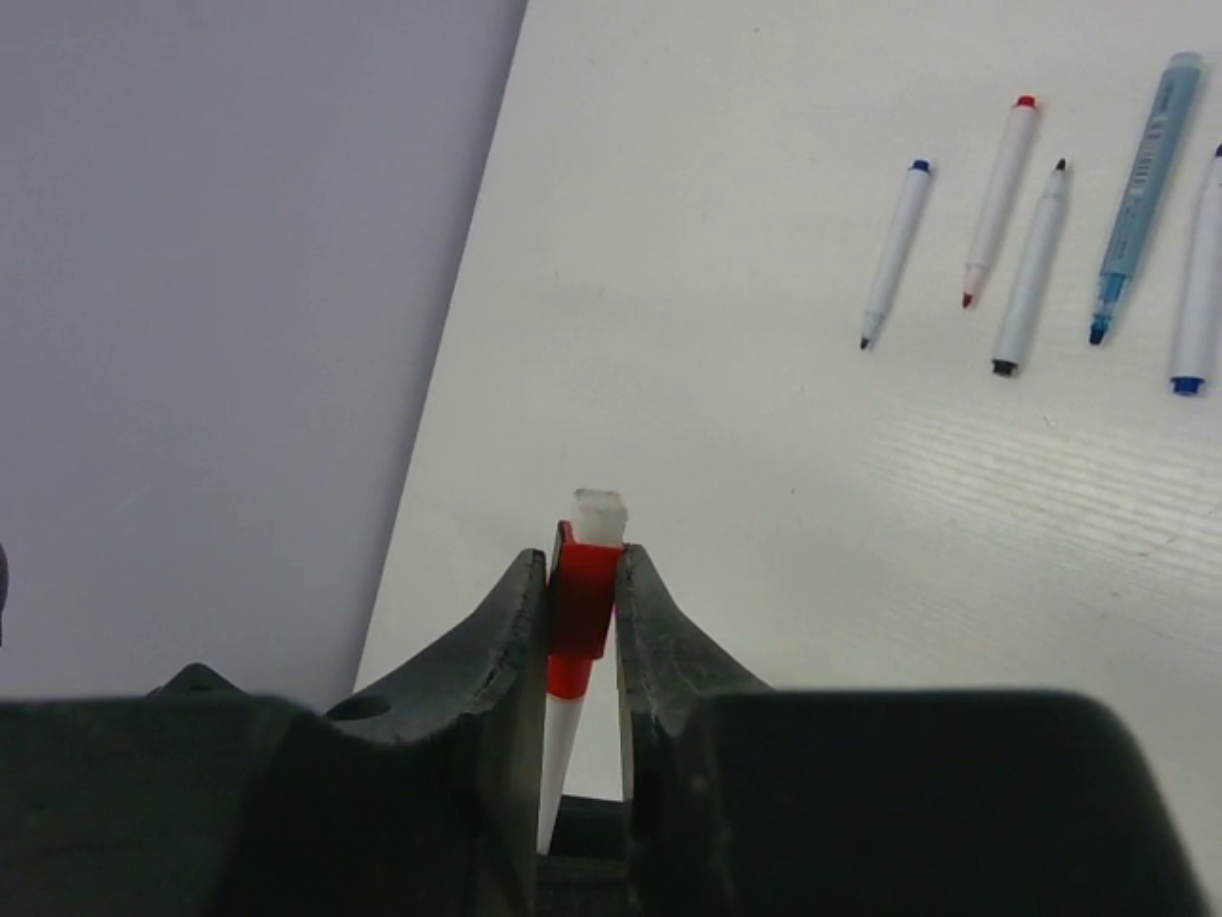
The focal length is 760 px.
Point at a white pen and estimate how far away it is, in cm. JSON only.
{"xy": [913, 190], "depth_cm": 33.8}
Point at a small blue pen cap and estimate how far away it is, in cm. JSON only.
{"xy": [1186, 383], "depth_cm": 25.2}
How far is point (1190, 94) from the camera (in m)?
0.266
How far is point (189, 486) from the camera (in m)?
0.586
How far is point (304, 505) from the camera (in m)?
0.649
